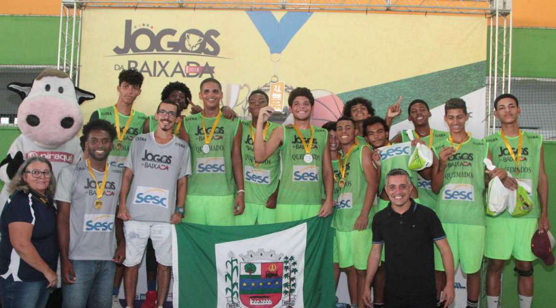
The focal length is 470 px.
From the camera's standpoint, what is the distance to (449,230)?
4.25 m

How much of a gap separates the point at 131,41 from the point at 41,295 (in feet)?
11.6

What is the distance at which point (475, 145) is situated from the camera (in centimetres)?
438

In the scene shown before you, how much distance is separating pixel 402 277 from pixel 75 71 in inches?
181

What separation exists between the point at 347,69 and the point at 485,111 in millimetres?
1737

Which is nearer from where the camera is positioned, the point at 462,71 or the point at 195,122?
the point at 195,122

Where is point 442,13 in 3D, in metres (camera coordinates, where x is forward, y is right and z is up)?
(5.86, 2.06, 1.76)

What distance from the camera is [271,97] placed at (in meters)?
5.45

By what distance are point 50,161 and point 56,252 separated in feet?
4.10

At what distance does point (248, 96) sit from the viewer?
19.1ft

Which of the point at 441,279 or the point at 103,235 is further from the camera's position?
the point at 441,279

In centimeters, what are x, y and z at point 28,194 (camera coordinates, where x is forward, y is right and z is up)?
(332, -177, -28)

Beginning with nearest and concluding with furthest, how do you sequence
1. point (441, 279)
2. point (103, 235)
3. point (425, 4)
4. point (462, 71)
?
point (103, 235) < point (441, 279) < point (462, 71) < point (425, 4)

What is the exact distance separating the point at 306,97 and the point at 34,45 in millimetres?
3983

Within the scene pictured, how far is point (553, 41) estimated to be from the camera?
6.11 metres

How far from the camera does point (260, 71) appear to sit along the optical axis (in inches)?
230

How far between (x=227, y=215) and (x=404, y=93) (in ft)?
9.26

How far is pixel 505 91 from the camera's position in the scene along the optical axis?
5.70 metres

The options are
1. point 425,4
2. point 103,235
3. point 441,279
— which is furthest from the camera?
point 425,4

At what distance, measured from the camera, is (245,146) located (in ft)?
15.7

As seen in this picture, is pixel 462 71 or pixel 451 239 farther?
pixel 462 71

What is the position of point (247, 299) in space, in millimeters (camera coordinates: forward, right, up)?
(4117, -272, -1281)

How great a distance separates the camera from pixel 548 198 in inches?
231
